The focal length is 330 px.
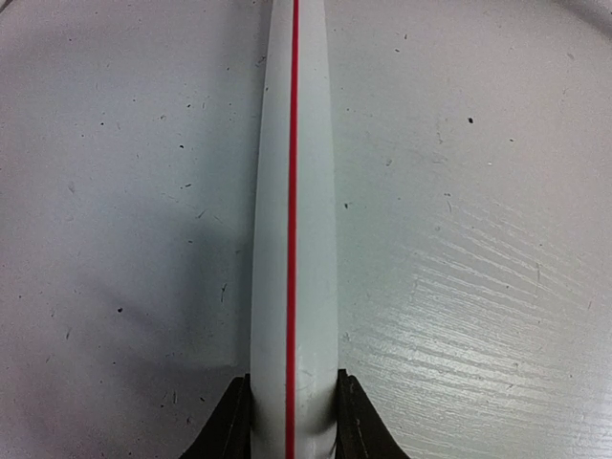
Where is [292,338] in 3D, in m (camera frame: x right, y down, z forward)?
(-0.002, 0.033, 0.090)

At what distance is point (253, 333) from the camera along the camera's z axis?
98 mm

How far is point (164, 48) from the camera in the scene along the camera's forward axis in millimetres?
148

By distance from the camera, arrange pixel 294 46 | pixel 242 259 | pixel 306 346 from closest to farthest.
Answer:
1. pixel 306 346
2. pixel 242 259
3. pixel 294 46

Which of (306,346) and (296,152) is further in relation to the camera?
(296,152)

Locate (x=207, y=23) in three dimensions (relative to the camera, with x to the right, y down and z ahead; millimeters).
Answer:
(-50, -110, 151)

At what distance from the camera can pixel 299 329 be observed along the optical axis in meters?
0.091

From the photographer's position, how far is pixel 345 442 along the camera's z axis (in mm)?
68

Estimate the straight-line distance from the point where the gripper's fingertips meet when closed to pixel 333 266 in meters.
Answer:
0.041

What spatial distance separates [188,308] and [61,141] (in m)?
0.117

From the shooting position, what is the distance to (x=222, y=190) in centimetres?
11.9

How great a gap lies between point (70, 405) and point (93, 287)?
0.173 ft

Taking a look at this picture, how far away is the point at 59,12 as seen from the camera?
186mm

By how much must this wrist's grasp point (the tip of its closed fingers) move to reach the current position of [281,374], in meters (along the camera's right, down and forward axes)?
(-0.005, -0.009, -0.009)

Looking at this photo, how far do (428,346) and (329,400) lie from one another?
0.038 m

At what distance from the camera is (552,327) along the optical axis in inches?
3.63

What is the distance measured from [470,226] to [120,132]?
15.4 centimetres

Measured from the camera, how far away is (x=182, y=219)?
0.382 feet

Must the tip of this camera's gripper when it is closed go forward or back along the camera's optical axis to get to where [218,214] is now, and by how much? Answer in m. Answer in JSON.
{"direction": "forward", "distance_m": 0.022}

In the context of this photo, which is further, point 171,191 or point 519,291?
point 171,191

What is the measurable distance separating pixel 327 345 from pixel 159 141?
0.106 m

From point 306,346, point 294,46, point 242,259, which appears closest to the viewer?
point 306,346

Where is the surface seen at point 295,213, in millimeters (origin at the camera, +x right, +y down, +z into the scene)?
(-1, -3, 105)

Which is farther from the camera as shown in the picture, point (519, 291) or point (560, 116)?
point (560, 116)

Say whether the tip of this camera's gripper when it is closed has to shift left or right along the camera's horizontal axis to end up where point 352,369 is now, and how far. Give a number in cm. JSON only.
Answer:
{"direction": "right", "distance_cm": 1.7}

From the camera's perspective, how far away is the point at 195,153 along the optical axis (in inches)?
4.91

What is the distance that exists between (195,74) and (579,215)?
0.186 metres
